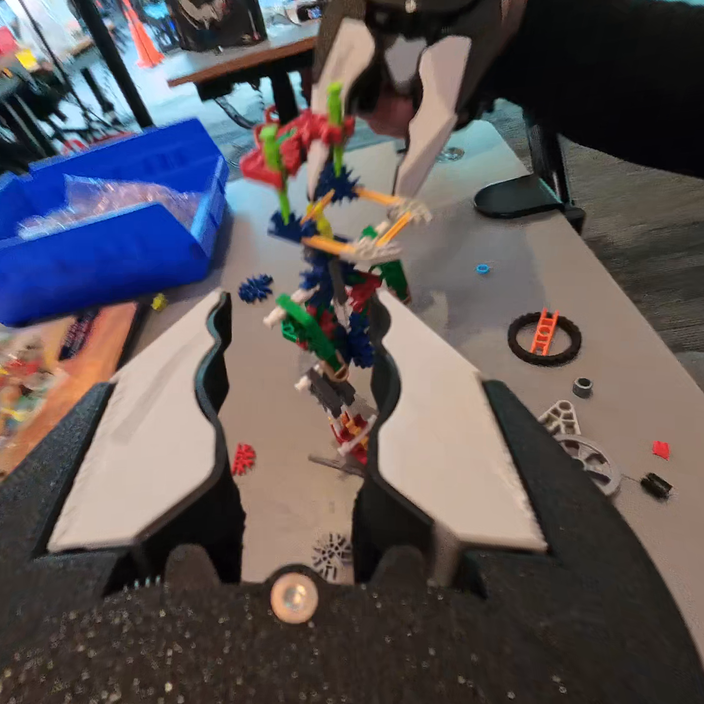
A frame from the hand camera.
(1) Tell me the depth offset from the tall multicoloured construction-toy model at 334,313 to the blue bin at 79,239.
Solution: It's 0.14 meters farther away.
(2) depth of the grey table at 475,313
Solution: Depth: 0.33 meters.
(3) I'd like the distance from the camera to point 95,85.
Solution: Point 95,85 sits about 2.83 meters away.
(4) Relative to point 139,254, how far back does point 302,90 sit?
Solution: 1.87 meters behind.
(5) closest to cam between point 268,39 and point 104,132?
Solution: Point 268,39 is closer.
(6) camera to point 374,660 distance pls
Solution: 0.05 meters or so.
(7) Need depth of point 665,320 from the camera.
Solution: Close to 1.17 meters.
